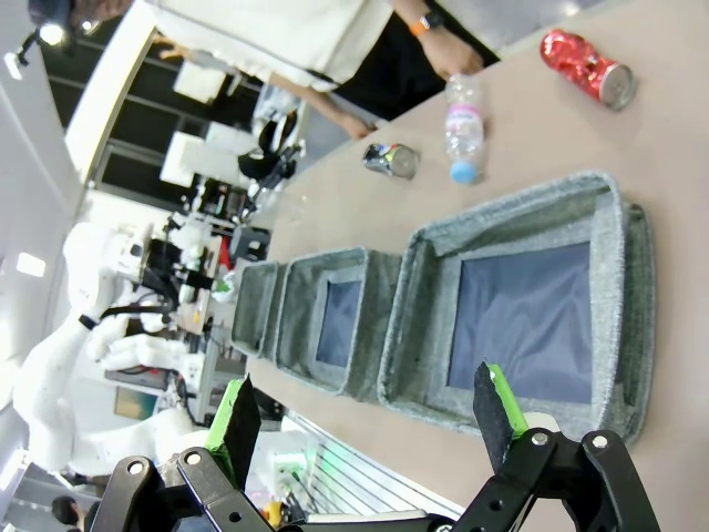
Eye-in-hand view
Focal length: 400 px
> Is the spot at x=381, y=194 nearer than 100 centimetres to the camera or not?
yes
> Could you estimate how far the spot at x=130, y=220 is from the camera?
roughly 516.9 centimetres
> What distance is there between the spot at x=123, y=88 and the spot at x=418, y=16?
roughly 569.6 centimetres
